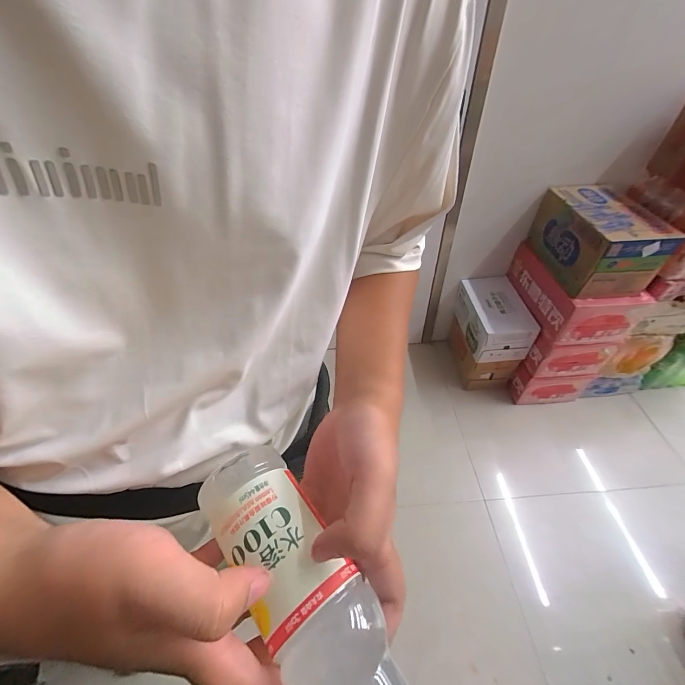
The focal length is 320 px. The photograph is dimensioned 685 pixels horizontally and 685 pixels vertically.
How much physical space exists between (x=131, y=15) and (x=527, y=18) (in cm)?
173.0

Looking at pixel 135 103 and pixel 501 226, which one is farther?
pixel 501 226

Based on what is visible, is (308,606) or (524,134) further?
(524,134)

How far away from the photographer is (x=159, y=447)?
0.223 m

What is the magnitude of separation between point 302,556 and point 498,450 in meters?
1.500

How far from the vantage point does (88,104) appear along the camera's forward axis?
0.389ft

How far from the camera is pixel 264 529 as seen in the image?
0.194 m

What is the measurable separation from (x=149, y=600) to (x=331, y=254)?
0.696 ft

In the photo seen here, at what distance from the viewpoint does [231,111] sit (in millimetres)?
141

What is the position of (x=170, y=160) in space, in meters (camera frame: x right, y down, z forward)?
(-0.075, -0.079, 0.141)

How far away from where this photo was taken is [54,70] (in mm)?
110

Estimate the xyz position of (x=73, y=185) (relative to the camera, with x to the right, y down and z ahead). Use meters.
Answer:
(-0.113, -0.066, 0.136)

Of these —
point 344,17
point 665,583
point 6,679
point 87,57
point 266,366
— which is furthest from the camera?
point 665,583

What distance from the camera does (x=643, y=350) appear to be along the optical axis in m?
1.240

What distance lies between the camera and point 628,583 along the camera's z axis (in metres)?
1.155

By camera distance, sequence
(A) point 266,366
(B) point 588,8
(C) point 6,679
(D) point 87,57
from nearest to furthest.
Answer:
(D) point 87,57 < (A) point 266,366 < (C) point 6,679 < (B) point 588,8

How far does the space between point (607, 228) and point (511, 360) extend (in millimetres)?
594

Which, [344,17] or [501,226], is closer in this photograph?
[344,17]

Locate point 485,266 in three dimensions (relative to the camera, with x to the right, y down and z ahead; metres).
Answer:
(0.617, -0.326, 1.391)

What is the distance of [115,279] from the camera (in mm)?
168

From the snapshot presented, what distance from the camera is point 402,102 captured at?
0.702 ft

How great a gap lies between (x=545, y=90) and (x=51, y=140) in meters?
1.628

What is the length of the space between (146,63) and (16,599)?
21.2 centimetres
